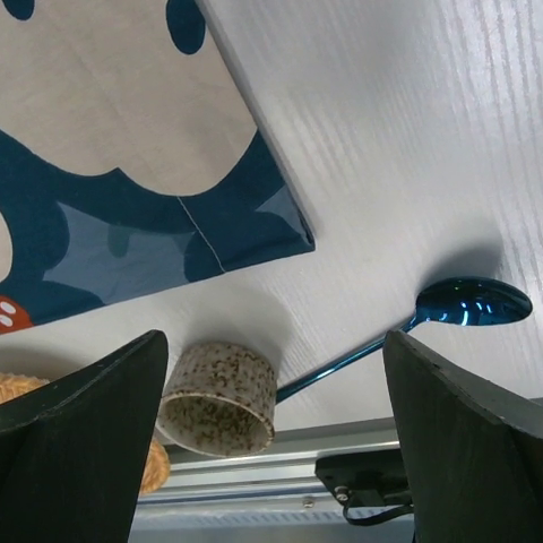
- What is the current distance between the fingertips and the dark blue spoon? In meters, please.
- 0.096 metres.
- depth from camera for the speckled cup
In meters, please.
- 0.243 metres.
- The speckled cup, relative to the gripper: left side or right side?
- Left.
